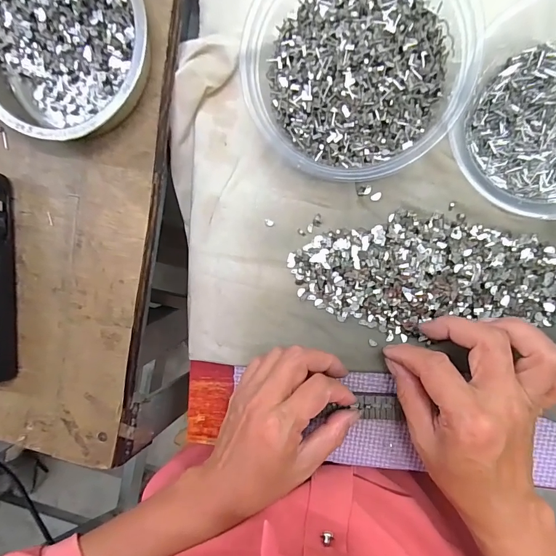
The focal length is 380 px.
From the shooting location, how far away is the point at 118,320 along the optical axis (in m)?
0.283

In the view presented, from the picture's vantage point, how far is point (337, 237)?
279 millimetres

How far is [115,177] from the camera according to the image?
281 millimetres

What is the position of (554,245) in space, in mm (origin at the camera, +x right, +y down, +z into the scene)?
(187, -19, 253)

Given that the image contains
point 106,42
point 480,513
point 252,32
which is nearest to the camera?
point 480,513

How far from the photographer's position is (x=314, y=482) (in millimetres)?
259

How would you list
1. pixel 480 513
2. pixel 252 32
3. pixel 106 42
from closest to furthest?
pixel 480 513
pixel 252 32
pixel 106 42

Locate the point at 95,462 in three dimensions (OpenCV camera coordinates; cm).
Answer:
(-14.5, 14.9, 29.0)

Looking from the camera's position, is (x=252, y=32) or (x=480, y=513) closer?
(x=480, y=513)

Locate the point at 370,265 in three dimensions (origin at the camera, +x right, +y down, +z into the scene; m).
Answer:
(0.065, -0.006, 0.263)

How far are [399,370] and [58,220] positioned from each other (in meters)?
0.267

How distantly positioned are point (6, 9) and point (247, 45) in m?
0.162

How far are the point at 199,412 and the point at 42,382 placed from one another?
0.123m

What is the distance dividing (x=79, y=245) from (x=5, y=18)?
5.80 inches

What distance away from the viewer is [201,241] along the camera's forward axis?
0.306 m

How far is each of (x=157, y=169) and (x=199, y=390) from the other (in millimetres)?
173

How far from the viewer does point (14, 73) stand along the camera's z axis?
0.288 meters

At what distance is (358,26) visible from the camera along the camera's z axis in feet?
0.777

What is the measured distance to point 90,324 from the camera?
11.24 inches

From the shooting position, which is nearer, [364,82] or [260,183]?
[364,82]

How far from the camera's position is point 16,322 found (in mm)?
295

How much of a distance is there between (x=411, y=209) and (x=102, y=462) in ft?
0.994
